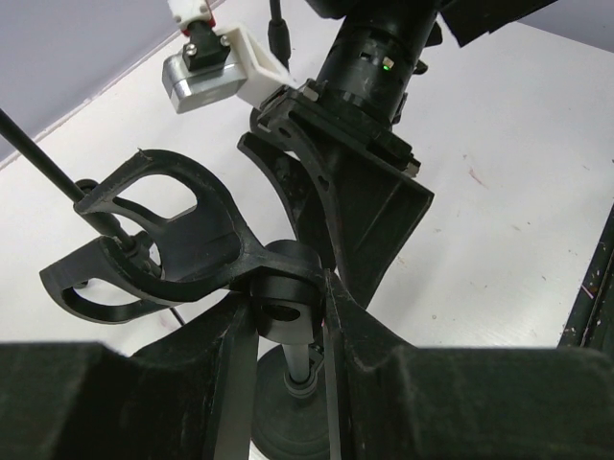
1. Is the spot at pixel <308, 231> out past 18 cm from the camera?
yes
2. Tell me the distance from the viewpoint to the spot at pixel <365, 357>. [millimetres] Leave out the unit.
68
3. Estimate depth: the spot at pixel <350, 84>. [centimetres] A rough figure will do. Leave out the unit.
22
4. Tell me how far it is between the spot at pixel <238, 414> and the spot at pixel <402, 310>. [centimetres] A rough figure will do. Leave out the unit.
34
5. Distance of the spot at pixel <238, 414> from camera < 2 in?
no
